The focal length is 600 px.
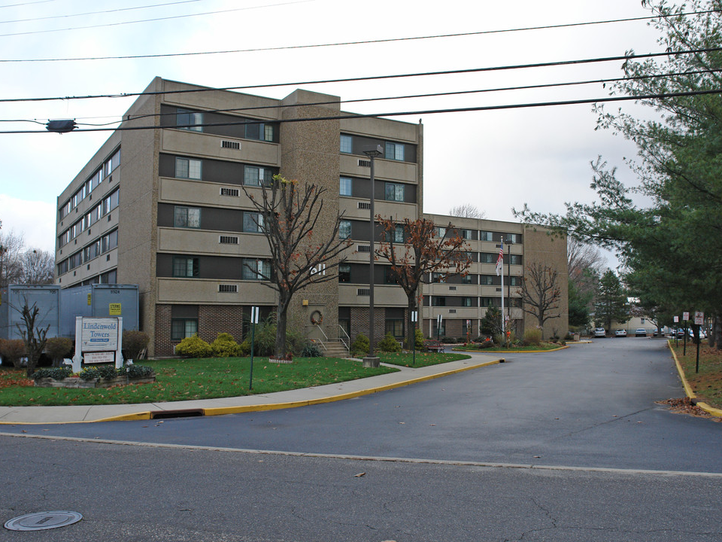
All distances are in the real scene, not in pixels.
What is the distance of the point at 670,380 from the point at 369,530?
2052 cm

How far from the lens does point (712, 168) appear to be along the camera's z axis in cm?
1368

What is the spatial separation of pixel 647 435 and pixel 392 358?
17.5m

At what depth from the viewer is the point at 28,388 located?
1693 cm

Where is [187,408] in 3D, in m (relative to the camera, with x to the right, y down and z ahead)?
(-4.12, 3.26, 14.31)

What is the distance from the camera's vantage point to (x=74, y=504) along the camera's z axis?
6.51 metres

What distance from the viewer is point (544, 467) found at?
28.3ft

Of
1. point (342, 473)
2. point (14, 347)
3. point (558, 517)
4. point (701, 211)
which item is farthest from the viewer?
point (14, 347)

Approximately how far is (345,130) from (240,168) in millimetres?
7350

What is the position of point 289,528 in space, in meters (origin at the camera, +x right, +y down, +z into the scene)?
(-0.68, 2.47, 5.76)

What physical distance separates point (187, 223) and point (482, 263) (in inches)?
1499

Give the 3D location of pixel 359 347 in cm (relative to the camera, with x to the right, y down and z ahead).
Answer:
(-11, 448, 3531)

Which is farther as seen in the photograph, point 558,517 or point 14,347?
point 14,347

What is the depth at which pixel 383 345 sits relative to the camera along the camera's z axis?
35841 mm

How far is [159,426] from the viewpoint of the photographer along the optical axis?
1239 centimetres

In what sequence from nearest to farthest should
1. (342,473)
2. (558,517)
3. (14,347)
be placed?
1. (558,517)
2. (342,473)
3. (14,347)

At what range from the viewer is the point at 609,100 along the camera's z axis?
36.8 feet

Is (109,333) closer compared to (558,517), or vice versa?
(558,517)

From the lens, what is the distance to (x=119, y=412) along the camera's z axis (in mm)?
13521

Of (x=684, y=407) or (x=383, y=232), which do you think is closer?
(x=684, y=407)

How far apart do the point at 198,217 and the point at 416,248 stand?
12406 millimetres

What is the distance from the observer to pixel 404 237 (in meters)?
40.2

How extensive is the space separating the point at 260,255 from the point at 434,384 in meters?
17.5
